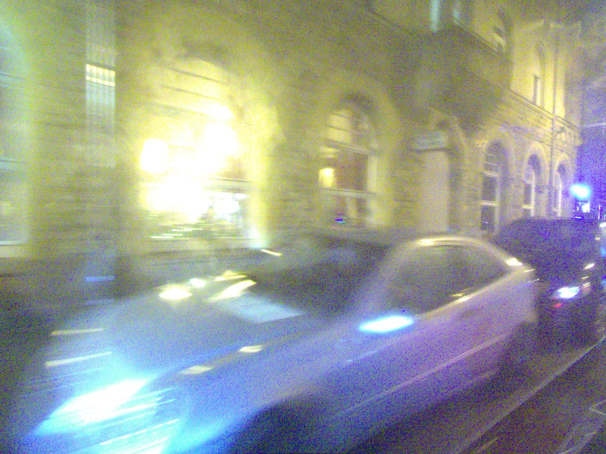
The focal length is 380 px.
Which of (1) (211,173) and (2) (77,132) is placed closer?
(2) (77,132)

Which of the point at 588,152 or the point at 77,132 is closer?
the point at 77,132

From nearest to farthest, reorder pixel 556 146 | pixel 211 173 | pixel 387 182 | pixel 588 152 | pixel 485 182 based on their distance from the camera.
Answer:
pixel 211 173 → pixel 387 182 → pixel 485 182 → pixel 556 146 → pixel 588 152

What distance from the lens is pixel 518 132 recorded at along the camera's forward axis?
41.6 ft

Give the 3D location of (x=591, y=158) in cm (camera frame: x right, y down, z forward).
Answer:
(2641, -604, 3458)

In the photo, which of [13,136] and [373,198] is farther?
[373,198]

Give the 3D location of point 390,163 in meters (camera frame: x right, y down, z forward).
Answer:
(1.92, -1.35, 8.28)

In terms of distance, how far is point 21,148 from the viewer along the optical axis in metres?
4.18

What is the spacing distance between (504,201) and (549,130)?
13.6ft

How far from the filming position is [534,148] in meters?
13.8

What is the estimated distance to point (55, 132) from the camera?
432 centimetres

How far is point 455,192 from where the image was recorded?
10.6 m

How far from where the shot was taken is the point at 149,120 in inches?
198

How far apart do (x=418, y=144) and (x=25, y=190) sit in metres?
7.31

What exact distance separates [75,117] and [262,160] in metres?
2.76

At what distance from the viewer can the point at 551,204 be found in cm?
1504

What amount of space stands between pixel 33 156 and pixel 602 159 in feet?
149

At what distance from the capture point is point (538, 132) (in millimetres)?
13853

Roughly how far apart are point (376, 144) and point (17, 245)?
6753 millimetres

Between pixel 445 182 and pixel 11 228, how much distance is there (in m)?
9.60

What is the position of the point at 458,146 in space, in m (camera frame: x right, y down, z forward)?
(4.27, -2.12, 10.32)

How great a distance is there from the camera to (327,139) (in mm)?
7473

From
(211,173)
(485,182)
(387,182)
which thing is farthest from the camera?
(485,182)
